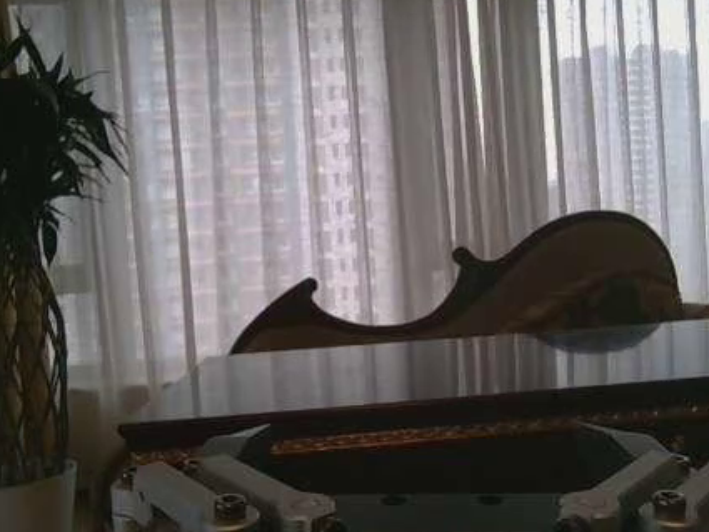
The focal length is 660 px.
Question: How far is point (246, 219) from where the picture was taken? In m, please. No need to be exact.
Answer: 2.85 meters

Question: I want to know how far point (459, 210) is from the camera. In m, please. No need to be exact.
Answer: 2.92 meters

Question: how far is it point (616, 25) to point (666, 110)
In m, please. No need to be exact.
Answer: 0.45 meters

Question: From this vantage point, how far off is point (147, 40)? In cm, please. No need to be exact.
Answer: 283 centimeters

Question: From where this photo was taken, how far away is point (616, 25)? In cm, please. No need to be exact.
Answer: 297 centimeters

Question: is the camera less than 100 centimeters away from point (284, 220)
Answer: no

